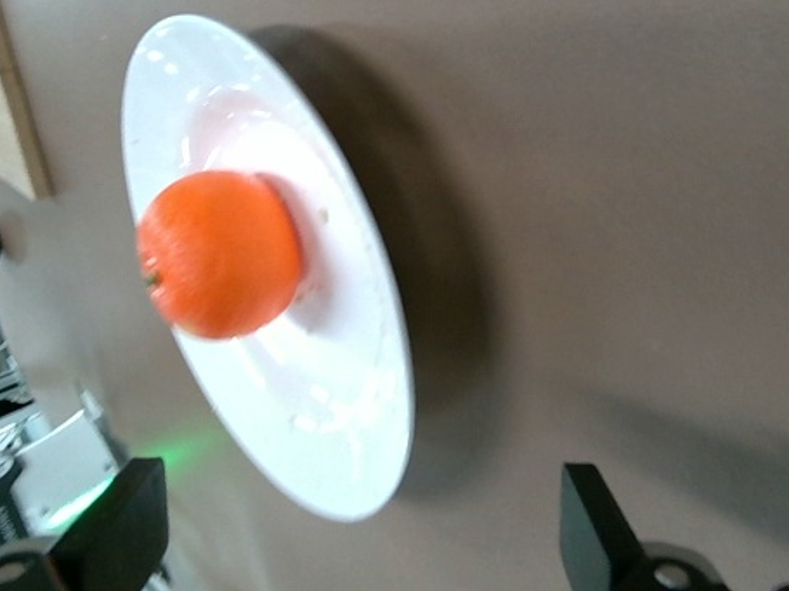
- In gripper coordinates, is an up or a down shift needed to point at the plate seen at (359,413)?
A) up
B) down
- B
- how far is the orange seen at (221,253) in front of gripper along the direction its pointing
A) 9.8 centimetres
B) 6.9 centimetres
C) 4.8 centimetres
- A
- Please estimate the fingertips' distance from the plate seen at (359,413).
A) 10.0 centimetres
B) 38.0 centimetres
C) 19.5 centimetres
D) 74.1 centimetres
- A
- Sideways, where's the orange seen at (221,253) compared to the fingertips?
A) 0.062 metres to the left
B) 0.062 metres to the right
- A
